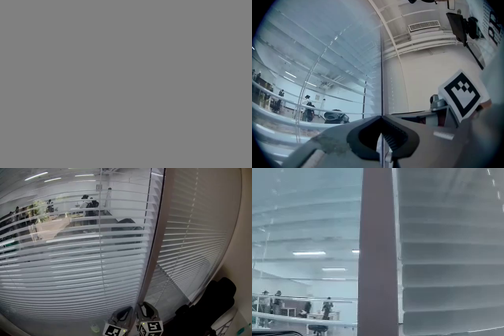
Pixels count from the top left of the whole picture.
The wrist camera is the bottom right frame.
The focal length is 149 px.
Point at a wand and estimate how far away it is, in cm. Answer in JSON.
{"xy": [378, 214], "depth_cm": 12.4}
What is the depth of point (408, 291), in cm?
14.6
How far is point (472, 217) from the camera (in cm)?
16.4
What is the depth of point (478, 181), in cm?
17.9
